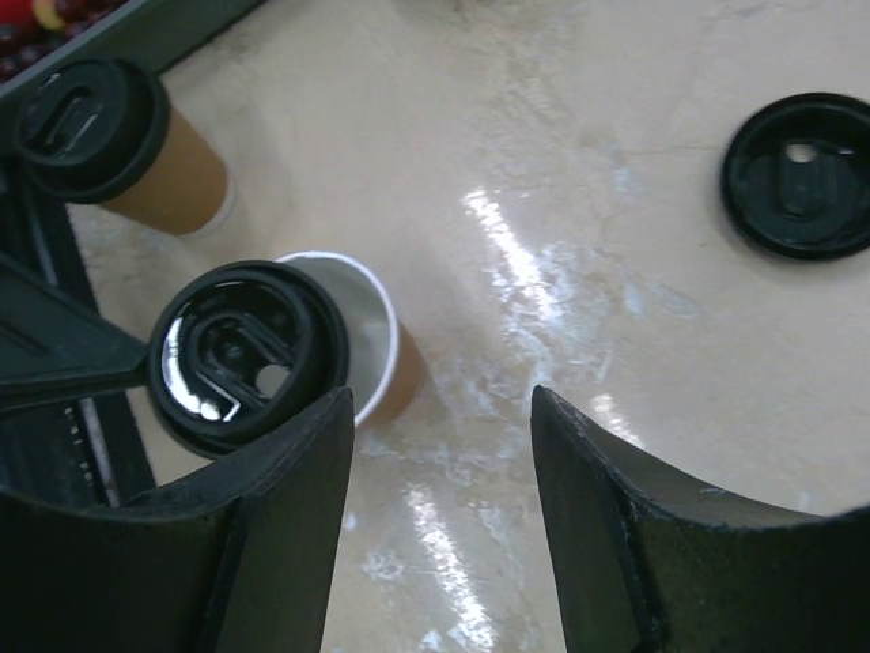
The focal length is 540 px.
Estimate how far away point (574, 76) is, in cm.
33.8
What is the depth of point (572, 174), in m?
0.324
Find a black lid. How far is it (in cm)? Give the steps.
Location: (795, 166)
Endpoints: (795, 95), (795, 257)
Size in pixels = 257 - 95 = 162 px
True size ≈ 8.5 cm
Distance = focal length × true size / size in pixels = 540 × 8.5 / 162 = 28.3 cm
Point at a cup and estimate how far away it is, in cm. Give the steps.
Location: (101, 135)
Endpoints: (110, 209), (152, 74)
Size in pixels = √((152 - 110)² + (209 - 74)²) = 141 px
True size ≈ 7.8 cm
Distance = focal length × true size / size in pixels = 540 × 7.8 / 141 = 29.9 cm
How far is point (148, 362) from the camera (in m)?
0.220
